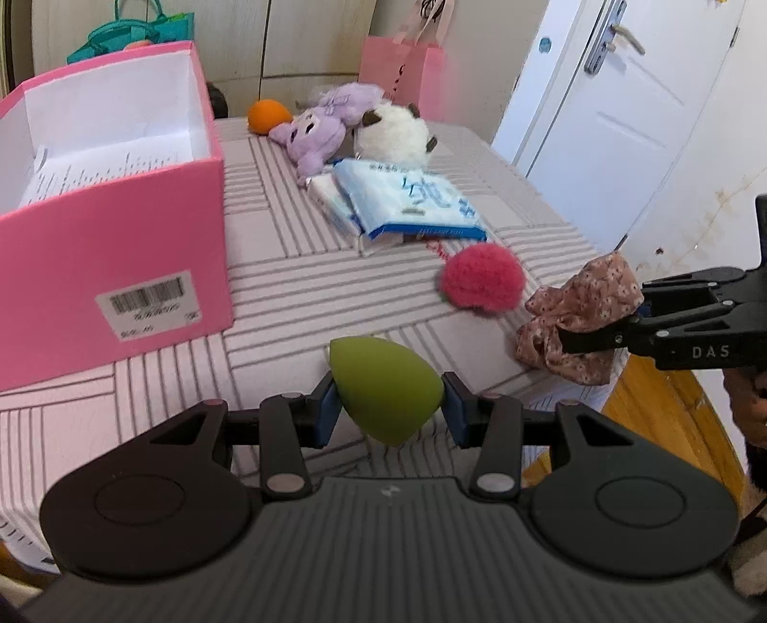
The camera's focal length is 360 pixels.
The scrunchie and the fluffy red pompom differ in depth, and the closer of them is the scrunchie.
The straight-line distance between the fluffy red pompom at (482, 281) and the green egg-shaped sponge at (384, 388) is 0.130 m.
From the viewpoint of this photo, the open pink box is 0.120 m away.
